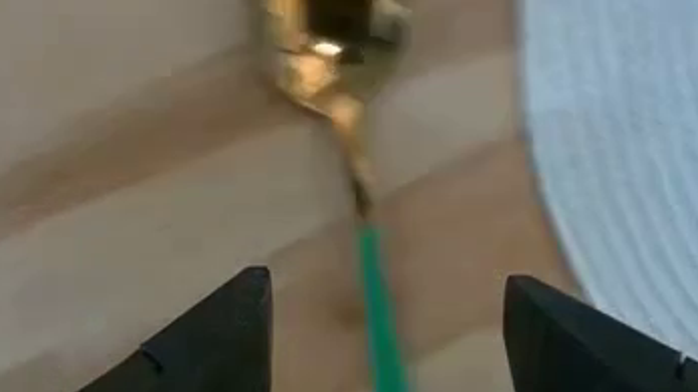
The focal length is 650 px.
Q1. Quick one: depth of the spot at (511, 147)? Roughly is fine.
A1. 15 cm

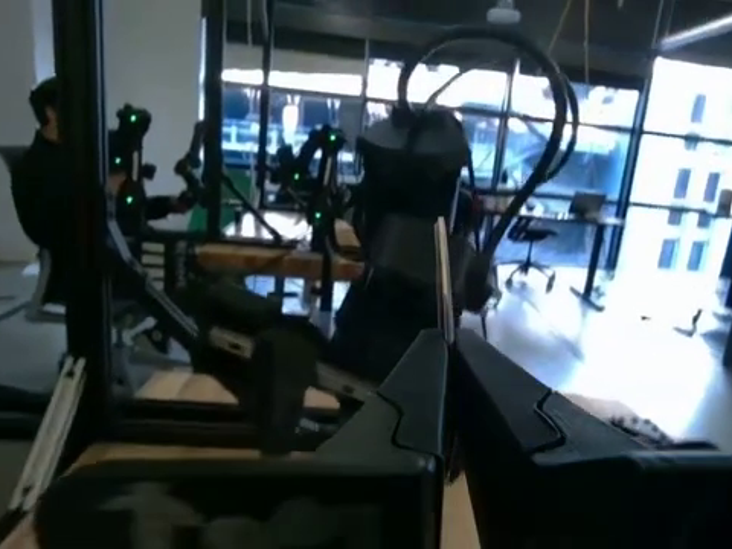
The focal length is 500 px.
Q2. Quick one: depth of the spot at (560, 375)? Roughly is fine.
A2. 278 cm

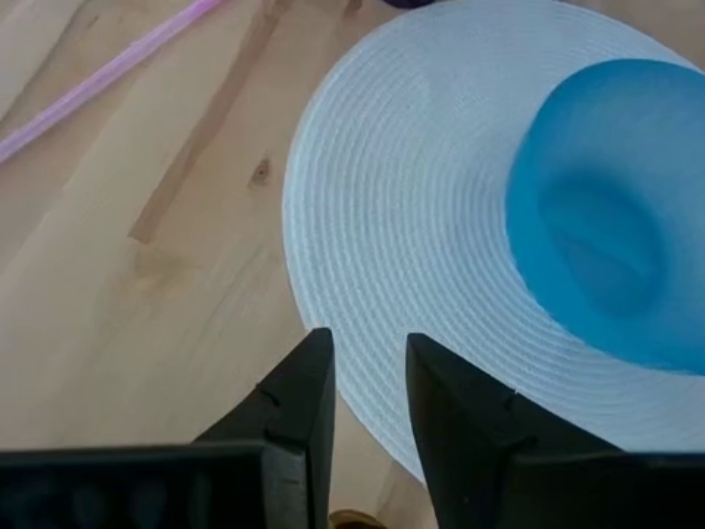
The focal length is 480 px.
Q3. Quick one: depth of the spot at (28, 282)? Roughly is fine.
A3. 23 cm

